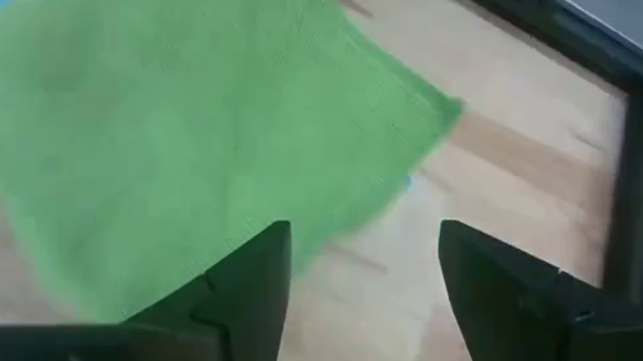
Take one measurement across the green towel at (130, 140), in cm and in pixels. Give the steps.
Actual span ~ 18.3 cm
Endpoints: (1, 200), (359, 36)
Apparent span = sqrt((359 - 1)**2 + (200 - 36)**2) = 394 px
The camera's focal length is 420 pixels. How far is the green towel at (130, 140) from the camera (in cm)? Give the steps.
Depth = focal length * actual span / apparent span = 420 * 18.3 / 394 = 19.5 cm
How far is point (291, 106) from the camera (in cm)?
21.2
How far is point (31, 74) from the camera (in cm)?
17.8
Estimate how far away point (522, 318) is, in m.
0.070
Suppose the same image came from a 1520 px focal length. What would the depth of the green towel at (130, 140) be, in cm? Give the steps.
Depth = focal length * actual span / apparent span = 1520 * 18.3 / 394 = 70.6 cm
